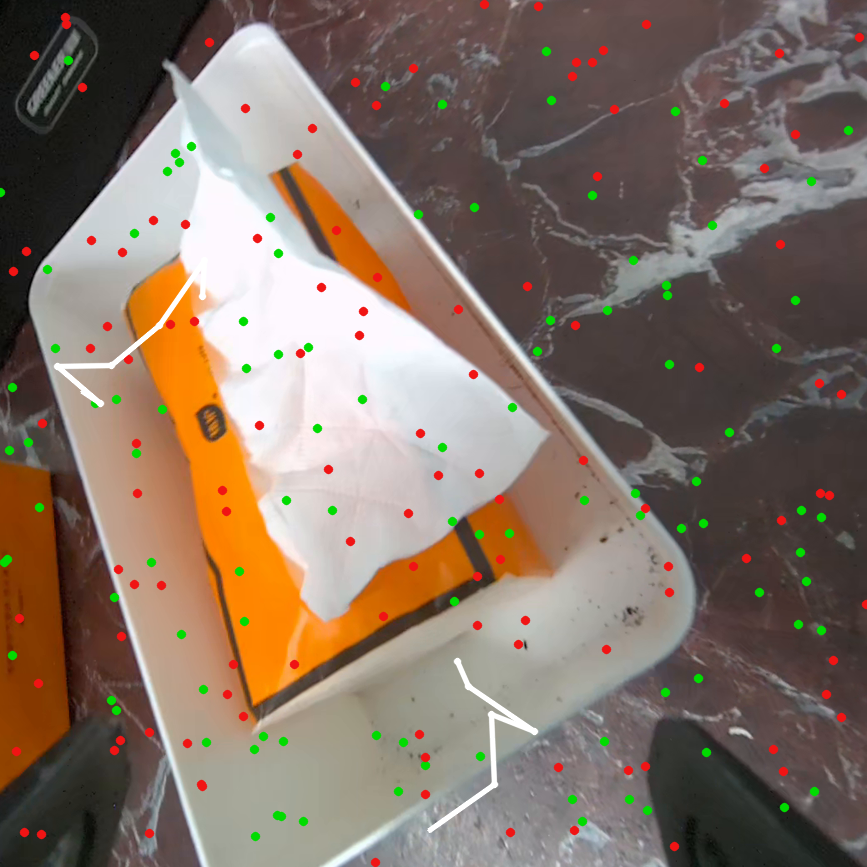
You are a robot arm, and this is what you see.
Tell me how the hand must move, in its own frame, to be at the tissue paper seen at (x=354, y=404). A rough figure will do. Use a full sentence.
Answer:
To touch the tissue paper seen at (x=354, y=404), the robot must shift its gripper 1 centimetre left, 3 centimetres up and 7 centimetres forward.
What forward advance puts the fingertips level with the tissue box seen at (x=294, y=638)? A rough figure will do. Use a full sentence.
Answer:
For the fingertips to be even with the tissue box seen at (x=294, y=638), the arm must advance 5 centimetres.
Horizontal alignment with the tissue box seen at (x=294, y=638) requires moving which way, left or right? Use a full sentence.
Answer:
From the hand's current position, the tissue box seen at (x=294, y=638) is to the left.
